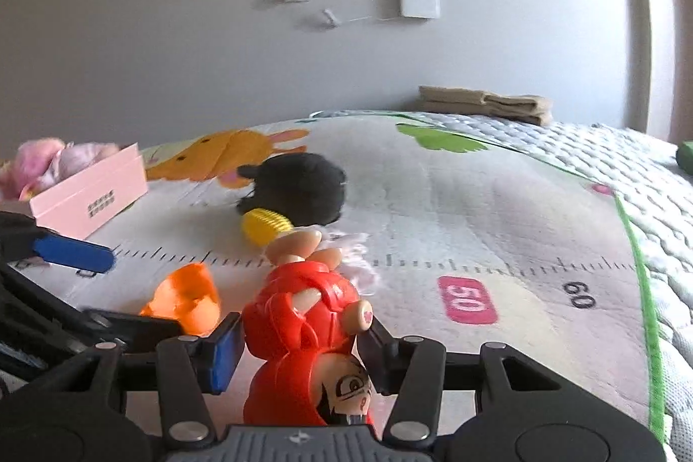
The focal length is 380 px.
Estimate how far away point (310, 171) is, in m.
0.303
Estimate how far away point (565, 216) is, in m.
0.314
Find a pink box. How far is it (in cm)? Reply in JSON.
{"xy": [74, 207], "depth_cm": 33.0}
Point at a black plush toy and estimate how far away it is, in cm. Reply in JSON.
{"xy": [300, 187], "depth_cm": 30.4}
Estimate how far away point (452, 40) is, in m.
1.072
